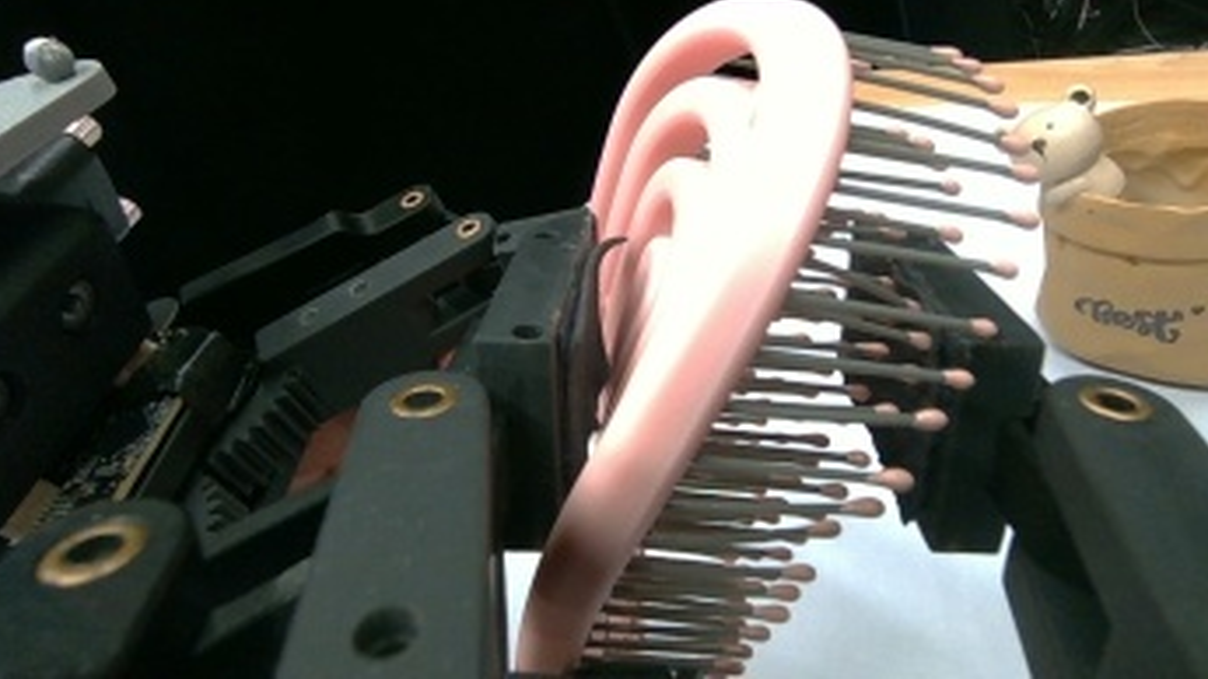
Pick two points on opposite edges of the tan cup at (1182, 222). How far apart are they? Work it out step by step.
Actual size ≈ 9.5 cm
Opposite edges: (1167, 380), (1194, 104)
Size in pixels = √((1194 - 1167)² + (380 - 104)²) = 277 px
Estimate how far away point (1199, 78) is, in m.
0.433
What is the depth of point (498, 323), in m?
0.078
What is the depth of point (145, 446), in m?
0.123
